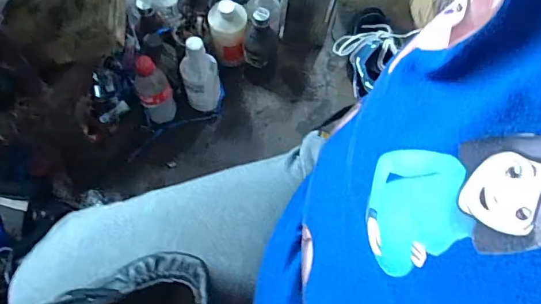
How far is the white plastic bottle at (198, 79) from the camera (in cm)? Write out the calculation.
Edge pixels: (193, 36), (206, 112)
Physical span ≈ 14.5 cm
Span in pixels = √((206 − 193)² + (112 − 36)²) = 77 px
Focal length ≈ 440 px
Distance from the camera = focal length × physical span / span in pixels = 440 × 14.5 / 77 = 82.9 cm
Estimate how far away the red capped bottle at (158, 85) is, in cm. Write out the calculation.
Edge pixels: (141, 55), (168, 122)
Physical span ≈ 13.3 cm
Span in pixels = √((168 − 141)² + (122 − 55)²) = 72 px
Distance from the camera = focal length × physical span / span in pixels = 440 × 13.3 / 72 = 81.3 cm
